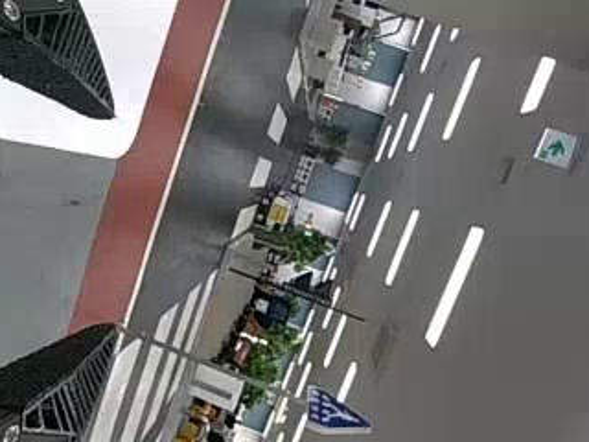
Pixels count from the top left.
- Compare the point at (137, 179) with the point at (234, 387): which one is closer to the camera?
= point at (137, 179)
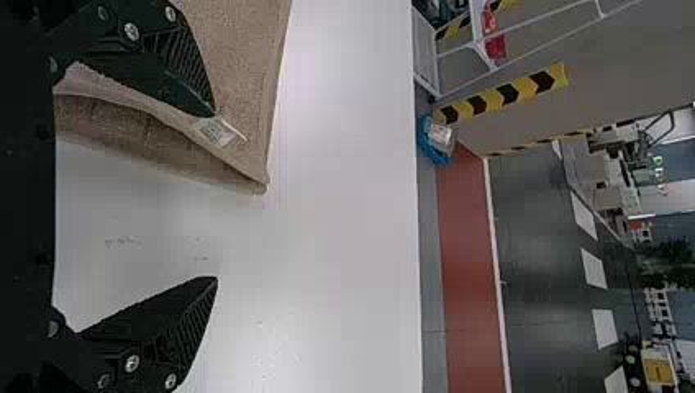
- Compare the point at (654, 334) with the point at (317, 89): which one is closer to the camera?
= point at (317, 89)
